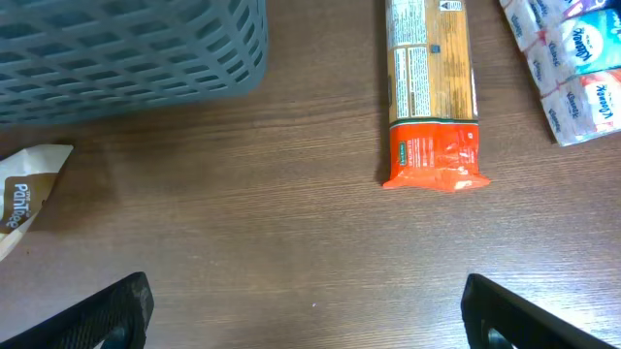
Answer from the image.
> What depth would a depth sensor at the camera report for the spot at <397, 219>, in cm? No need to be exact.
33
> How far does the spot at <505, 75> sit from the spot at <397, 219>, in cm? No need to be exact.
20
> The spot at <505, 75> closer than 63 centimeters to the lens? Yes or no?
yes
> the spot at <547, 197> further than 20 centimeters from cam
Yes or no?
yes
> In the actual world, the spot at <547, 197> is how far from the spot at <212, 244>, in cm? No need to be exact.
35
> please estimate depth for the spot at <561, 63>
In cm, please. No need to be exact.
29
